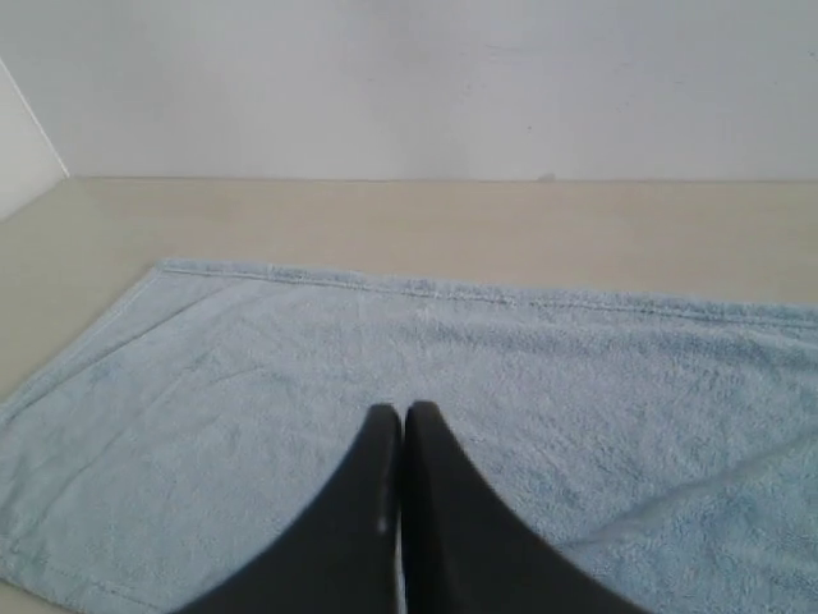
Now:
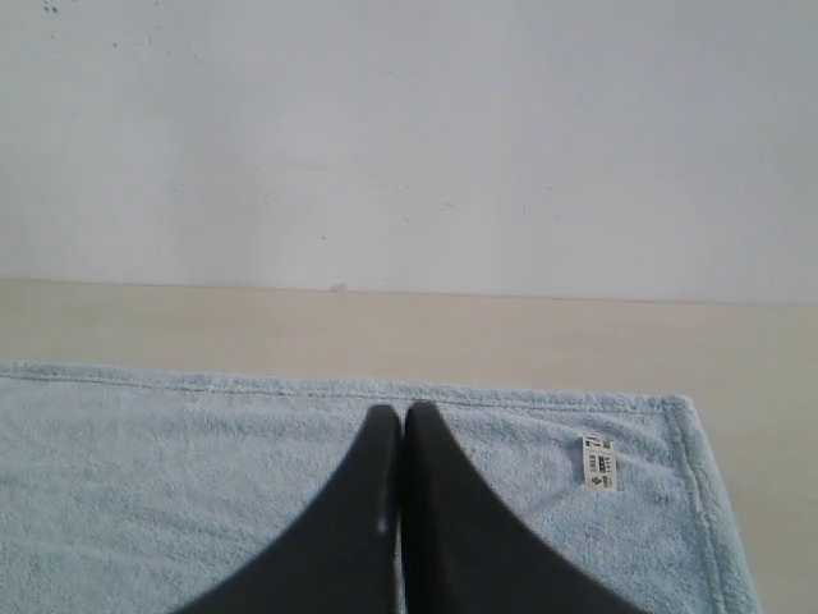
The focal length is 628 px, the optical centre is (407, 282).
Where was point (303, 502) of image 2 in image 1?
[540, 417]
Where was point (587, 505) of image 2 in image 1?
out of view
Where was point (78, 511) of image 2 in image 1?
[343, 411]
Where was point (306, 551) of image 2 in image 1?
on the gripper
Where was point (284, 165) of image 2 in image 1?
[491, 53]
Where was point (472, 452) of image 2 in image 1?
[714, 375]
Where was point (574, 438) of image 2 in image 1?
out of view
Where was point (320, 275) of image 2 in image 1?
[528, 167]
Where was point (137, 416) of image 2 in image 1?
[376, 321]
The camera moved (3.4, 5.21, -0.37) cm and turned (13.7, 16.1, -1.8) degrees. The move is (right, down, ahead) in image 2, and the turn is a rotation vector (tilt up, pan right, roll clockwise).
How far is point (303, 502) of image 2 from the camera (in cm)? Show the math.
Same point in image 1: (540, 417)
Lens distortion: small
With the camera's turn undone = (540, 417) rotated by (-13.7, -16.1, 1.8) degrees = (357, 584)
Disparity in y = 584 - 502 = 82 px
Pixels from centre = 584 - 282 = 302 px
Depth = (focal length * move down - pixels from centre * move ahead) / disparity = (628 * 5.21 - 302 * (-0.37)) / 82 = (3271.88 - (-111.74)) / 82 = 3383.62 / 82 = 41.3 cm
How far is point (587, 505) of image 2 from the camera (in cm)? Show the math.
Same point in image 1: out of view, so can't triangulate
Depth ~ 38.9 cm
